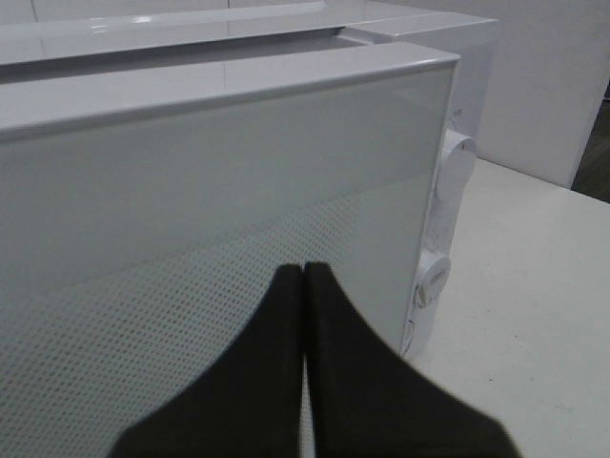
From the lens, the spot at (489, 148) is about 0.655 meters away.
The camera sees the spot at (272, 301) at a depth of 0.098 meters.
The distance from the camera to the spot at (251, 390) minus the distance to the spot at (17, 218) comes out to -0.030 meters.
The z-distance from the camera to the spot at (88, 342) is 0.117 meters.
